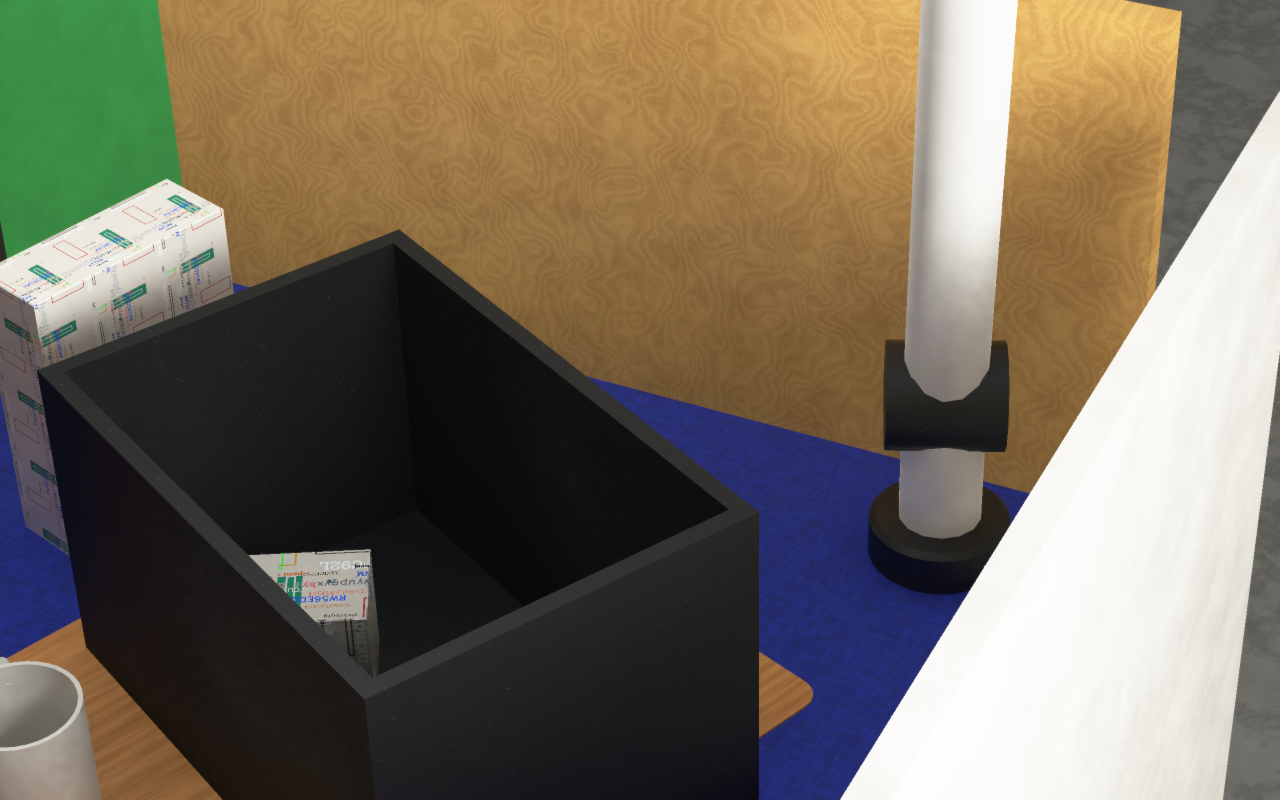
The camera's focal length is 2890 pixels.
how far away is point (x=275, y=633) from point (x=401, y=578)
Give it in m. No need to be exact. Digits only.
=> 0.4
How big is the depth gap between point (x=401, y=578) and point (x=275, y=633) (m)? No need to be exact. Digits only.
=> 0.4
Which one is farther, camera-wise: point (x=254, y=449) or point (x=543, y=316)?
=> point (x=543, y=316)
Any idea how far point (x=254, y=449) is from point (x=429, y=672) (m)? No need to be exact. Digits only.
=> 0.4
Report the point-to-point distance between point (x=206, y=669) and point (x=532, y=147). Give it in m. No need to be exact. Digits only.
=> 0.6
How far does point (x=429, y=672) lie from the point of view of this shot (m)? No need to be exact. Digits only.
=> 1.5
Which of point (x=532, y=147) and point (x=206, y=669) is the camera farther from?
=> point (x=532, y=147)
